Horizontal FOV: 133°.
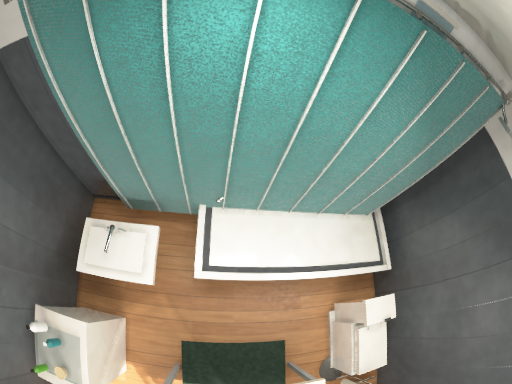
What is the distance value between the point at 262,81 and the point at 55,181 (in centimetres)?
207.3

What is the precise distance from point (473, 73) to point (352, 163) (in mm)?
1000

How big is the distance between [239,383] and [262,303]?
966 millimetres

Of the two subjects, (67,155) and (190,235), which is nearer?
(67,155)

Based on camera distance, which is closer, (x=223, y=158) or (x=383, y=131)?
(x=383, y=131)

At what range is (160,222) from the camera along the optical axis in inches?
93.48

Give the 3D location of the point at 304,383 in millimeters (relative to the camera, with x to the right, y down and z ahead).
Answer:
(377, 1488, 1228)

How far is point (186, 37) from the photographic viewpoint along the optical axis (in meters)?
0.643

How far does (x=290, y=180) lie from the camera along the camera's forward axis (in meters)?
1.600

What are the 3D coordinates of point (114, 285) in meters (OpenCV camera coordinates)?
(-1.558, 1.030, 1.929)

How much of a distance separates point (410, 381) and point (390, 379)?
1.161ft

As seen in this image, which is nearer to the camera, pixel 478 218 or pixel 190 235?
pixel 478 218

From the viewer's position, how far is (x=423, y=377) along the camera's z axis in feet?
4.004

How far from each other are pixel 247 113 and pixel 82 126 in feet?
3.215

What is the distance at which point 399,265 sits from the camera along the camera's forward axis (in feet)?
6.888

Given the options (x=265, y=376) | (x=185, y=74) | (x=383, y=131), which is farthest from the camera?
(x=265, y=376)

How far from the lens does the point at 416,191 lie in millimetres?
1977

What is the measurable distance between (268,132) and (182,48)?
61.8 centimetres

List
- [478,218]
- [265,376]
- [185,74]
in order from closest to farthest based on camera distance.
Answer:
[185,74] → [478,218] → [265,376]

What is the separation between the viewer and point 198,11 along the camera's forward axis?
55.5 centimetres

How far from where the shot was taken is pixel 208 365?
1.739m

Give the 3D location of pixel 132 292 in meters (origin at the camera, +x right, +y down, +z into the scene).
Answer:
(-1.332, 1.084, 1.949)

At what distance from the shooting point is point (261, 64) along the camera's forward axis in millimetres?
773
